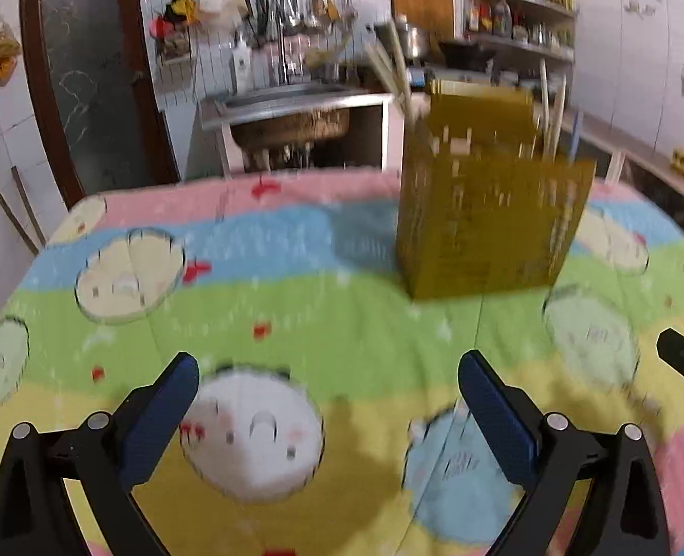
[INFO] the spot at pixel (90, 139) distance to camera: 1.03 meters
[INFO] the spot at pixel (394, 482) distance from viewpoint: 0.15 meters
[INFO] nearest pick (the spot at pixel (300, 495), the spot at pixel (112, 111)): the spot at pixel (300, 495)
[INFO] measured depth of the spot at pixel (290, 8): 0.98 meters
